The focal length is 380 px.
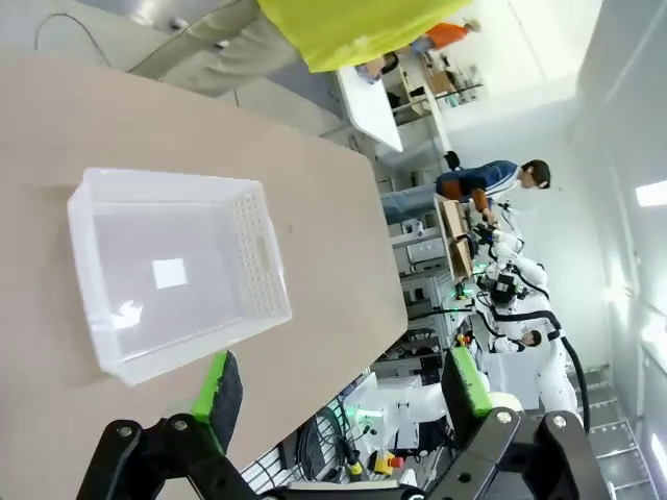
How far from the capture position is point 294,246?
72.4 cm

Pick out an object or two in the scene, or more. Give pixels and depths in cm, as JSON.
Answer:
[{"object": "basket", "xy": [172, 276], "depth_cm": 46.3}]

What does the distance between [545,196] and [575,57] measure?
1809 millimetres

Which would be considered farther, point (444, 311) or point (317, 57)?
point (444, 311)

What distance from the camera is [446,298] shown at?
2.771 m

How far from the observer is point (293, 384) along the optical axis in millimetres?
630

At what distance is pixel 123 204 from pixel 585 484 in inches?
19.33

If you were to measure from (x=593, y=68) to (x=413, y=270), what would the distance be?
106.95 inches

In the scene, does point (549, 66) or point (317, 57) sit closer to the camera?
point (317, 57)

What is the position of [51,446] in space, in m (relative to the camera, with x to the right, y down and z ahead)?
(-0.281, 0.191, 0.265)

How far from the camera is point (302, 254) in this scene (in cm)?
74.8

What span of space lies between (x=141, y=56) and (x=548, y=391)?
82.05 inches

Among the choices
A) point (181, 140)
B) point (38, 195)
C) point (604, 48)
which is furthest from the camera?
point (604, 48)

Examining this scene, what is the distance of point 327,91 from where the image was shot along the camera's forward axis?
3183mm

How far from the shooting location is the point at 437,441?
7.292ft

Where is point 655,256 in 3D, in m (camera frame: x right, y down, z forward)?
(3.046, 0.012, 2.637)

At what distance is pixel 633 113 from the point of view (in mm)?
2317

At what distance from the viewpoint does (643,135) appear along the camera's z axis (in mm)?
2276
